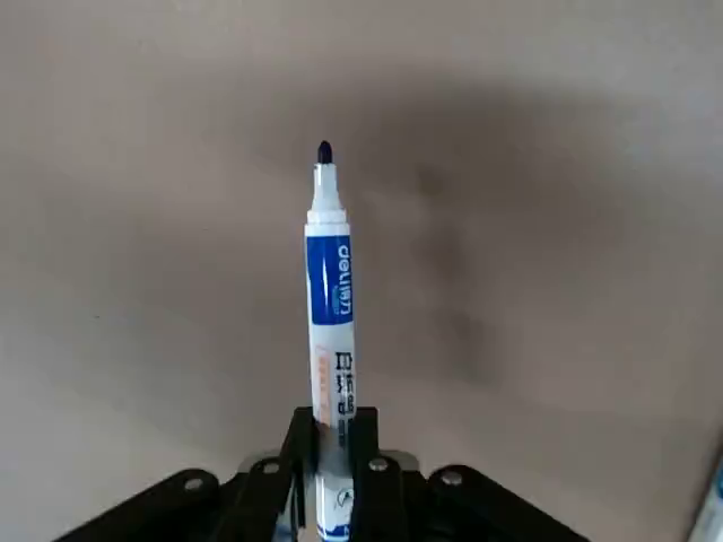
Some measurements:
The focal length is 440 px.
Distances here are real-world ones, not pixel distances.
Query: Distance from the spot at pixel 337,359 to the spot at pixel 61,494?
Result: 13 in
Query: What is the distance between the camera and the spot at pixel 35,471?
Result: 13 in
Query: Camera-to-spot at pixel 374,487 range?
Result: 4 in
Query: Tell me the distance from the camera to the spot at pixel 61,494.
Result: 13 in
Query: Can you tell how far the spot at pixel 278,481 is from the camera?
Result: 4 in
